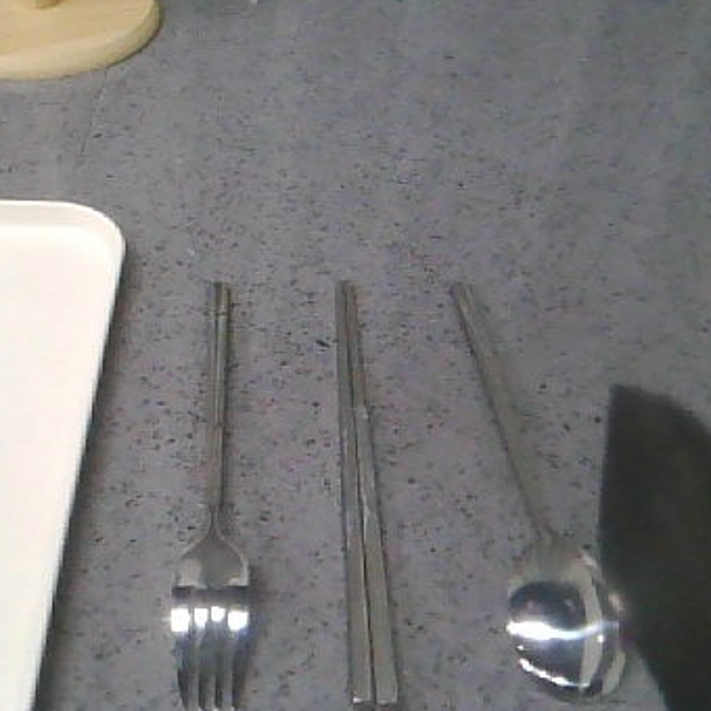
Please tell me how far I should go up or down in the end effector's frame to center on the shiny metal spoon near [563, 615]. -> A correction of 163 millimeters down.
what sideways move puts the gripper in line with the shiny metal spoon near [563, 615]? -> My estimate is 89 millimeters right.
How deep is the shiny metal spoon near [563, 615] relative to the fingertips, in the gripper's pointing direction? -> Looks like 166 millimeters.
